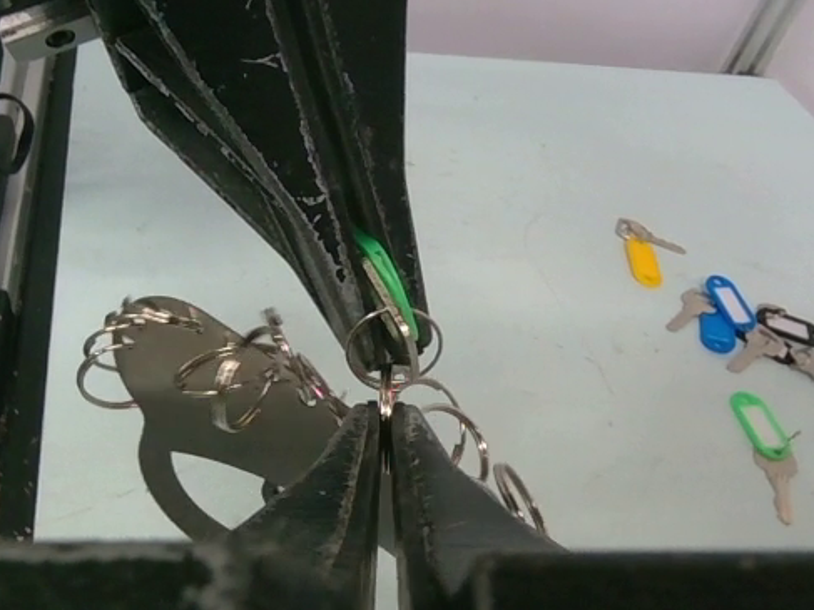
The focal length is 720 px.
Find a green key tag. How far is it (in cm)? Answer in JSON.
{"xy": [769, 438], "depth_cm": 41.9}
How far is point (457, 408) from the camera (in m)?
0.386
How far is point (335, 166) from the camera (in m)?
0.118
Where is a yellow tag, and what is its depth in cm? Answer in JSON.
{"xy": [641, 251], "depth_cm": 51.6}
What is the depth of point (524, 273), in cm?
48.1
